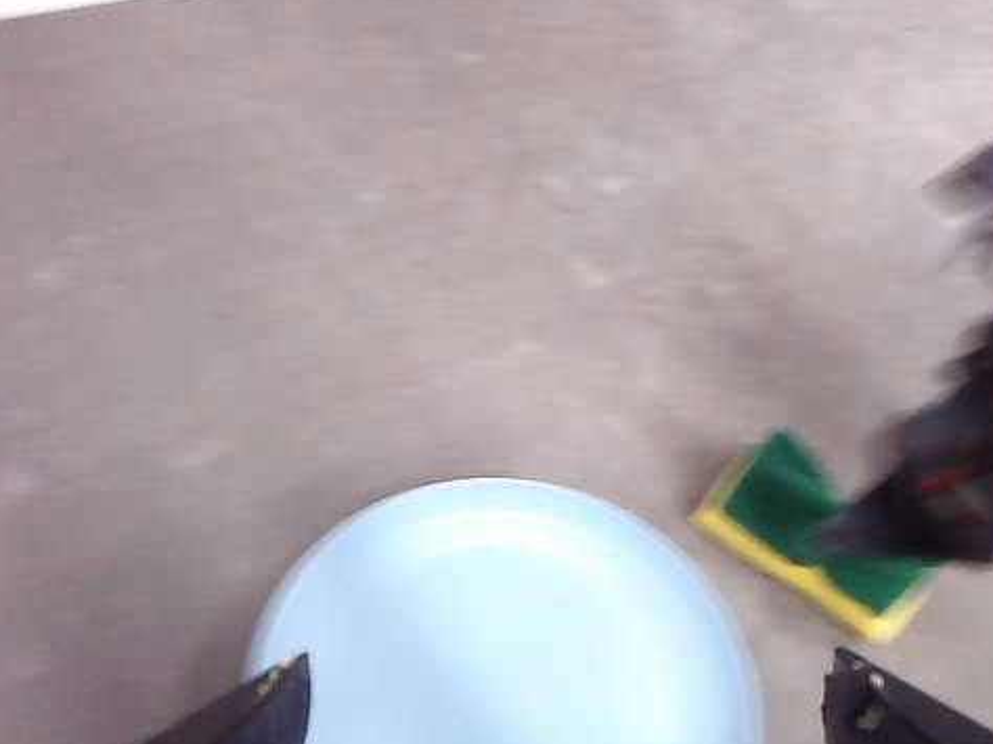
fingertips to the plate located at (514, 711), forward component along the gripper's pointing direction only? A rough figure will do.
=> About 23 cm.
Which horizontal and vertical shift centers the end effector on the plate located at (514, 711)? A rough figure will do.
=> 2 cm left, 16 cm down.
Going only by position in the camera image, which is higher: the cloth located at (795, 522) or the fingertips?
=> The cloth located at (795, 522).
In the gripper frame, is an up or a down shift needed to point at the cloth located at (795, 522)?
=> Down.
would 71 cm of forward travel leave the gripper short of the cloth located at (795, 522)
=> No.
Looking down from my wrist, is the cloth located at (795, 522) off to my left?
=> No.
